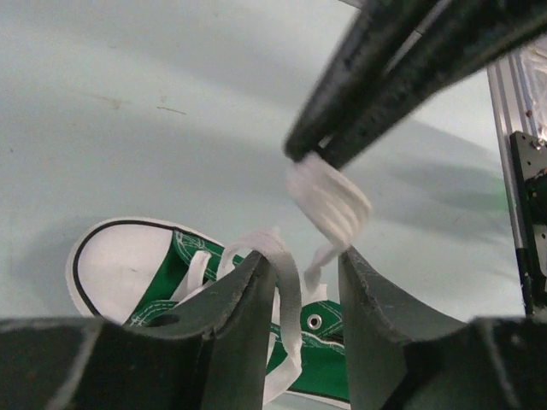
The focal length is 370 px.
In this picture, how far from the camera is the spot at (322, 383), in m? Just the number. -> 0.248
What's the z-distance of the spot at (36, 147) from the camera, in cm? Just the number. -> 30.3
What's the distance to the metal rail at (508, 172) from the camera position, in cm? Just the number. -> 43.3
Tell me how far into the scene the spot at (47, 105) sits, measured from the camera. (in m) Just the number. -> 0.318
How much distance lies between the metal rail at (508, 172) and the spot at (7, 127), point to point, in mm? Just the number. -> 518
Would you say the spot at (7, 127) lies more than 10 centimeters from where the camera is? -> yes
